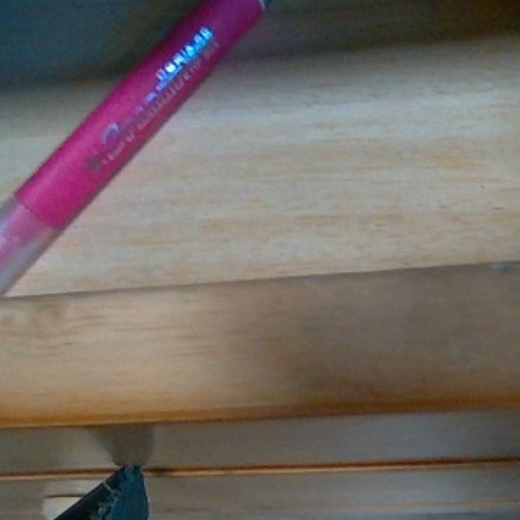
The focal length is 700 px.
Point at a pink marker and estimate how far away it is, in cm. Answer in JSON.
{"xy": [108, 137], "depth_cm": 19.5}
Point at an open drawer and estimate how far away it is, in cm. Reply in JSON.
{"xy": [325, 352], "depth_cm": 7.2}
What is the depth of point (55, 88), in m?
0.21
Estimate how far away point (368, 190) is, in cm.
19.5
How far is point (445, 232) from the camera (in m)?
0.19
